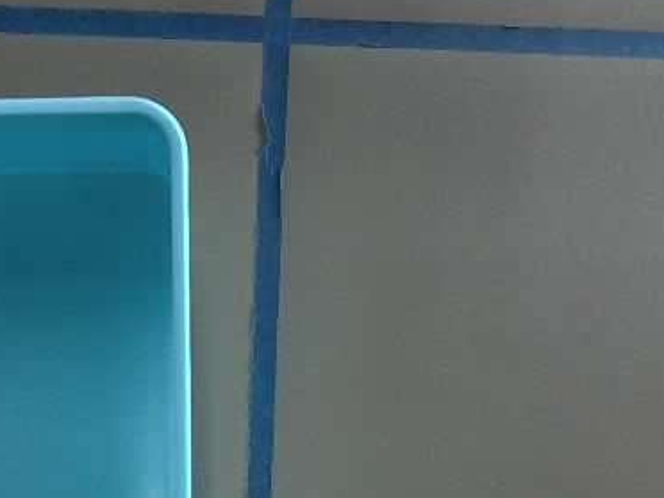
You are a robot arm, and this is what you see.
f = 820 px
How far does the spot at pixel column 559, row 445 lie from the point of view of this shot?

Around 13 in.

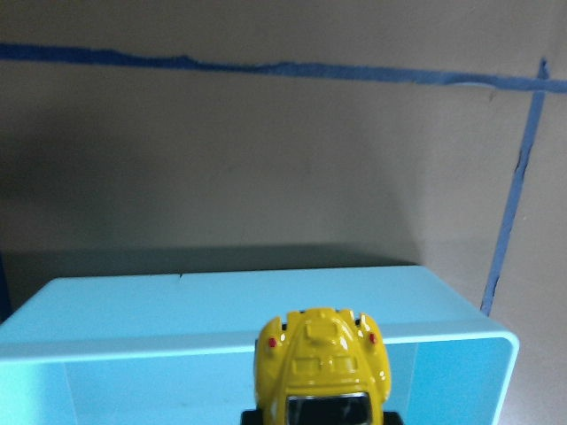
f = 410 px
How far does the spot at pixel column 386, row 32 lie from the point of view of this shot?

Around 11 in.

